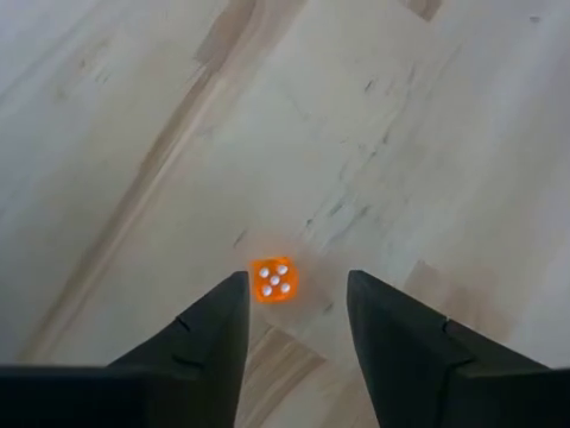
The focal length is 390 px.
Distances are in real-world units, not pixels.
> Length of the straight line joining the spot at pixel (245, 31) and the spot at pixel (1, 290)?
Approx. 12.5 cm
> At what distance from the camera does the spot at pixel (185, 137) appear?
Approx. 13.6 cm
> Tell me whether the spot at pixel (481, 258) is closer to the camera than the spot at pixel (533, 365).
No
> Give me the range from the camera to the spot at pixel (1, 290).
Approx. 12.5 cm
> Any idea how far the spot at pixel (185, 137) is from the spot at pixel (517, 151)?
Approx. 12.5 cm
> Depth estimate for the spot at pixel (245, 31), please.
Approx. 14.1 cm
